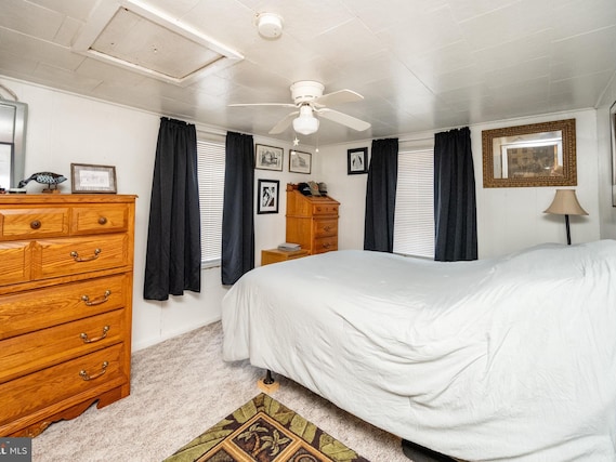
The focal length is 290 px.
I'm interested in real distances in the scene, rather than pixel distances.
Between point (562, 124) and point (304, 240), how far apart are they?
119 inches

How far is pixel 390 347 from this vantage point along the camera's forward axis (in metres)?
1.52

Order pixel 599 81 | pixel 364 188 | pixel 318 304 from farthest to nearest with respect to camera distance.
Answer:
pixel 364 188 → pixel 599 81 → pixel 318 304

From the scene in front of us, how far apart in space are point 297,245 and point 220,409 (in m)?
2.39

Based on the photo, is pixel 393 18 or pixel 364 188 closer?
pixel 393 18

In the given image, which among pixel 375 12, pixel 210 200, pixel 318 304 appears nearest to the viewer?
pixel 375 12

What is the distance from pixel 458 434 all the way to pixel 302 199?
3163 millimetres

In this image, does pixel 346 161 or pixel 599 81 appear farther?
pixel 346 161

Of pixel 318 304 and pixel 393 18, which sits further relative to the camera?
pixel 318 304

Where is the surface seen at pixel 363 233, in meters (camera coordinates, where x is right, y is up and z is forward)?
(0.81, -0.03, 4.28)

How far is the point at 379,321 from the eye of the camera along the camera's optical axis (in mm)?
1580

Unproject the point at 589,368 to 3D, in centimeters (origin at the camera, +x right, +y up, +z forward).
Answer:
(113, -55, 118)

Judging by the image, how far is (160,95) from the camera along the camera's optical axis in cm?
243

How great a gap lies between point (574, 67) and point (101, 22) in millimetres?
2843

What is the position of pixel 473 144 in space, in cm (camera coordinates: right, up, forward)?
(187, 98, 331)

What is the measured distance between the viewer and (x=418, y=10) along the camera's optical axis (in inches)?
53.6

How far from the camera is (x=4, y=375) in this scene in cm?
156

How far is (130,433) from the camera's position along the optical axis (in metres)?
1.75

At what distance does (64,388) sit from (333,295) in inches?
70.4

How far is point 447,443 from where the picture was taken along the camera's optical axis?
1.38 meters

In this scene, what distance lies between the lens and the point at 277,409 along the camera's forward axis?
1983 mm

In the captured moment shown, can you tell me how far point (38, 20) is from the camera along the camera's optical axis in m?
1.43

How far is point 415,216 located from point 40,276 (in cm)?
371
